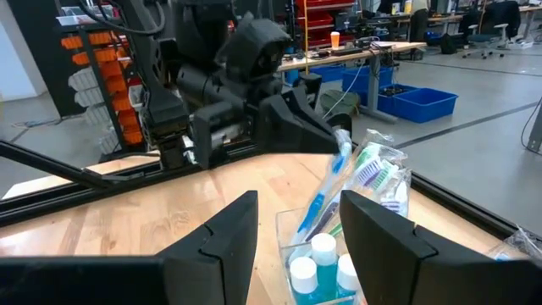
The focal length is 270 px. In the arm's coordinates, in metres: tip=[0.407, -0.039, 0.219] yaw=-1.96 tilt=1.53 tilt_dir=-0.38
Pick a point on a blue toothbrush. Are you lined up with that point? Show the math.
Blue toothbrush: pixel (326, 189)
Going straight down, the gripper lands: below the image
Error right in the image ~ 0.031 m
Error up in the image ~ 0.141 m
Image right, in the arm's axes = (cos(yaw), sin(yaw)) = (cos(-1.96), sin(-1.96)) = (-0.379, -0.925)
Image up, in the arm's axes = (-sin(yaw), cos(yaw)) = (0.925, -0.379)
Move = error right * image right + error up * image up = 0.031 * (-0.379, -0.925) + 0.141 * (0.925, -0.379) = (0.119, -0.082) m
New position = tip + move = (0.407, -0.039) + (0.119, -0.082) = (0.526, -0.121) m
Length of the move = sqrt(0.119**2 + (-0.082)**2) = 0.145 m
Lined up (within 0.02 m)? 0.145 >= 0.02, so no
